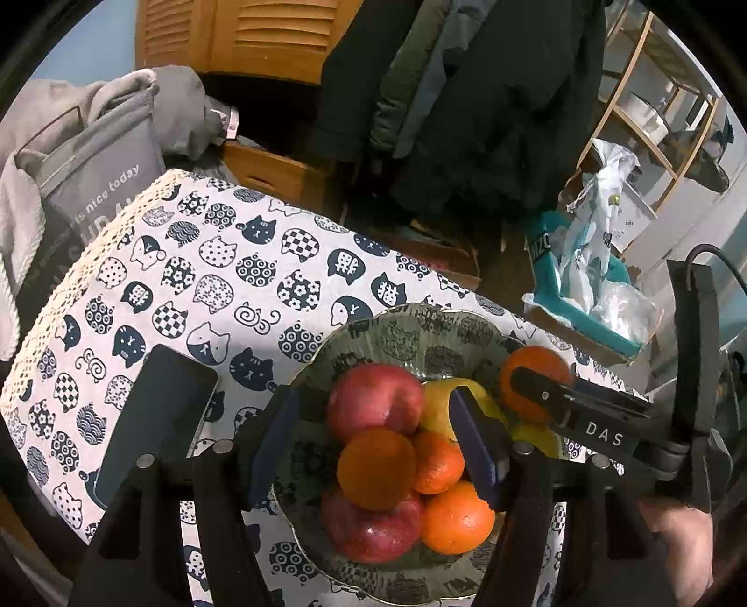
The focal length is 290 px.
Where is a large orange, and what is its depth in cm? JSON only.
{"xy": [377, 464], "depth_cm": 13.7}
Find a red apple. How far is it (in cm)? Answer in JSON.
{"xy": [374, 395], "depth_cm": 17.6}
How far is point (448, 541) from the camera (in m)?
0.149
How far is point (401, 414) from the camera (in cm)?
17.4
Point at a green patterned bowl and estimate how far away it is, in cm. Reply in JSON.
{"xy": [437, 344], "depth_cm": 27.6}
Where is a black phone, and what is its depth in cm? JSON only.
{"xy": [162, 418], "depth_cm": 17.5}
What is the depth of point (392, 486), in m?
0.133
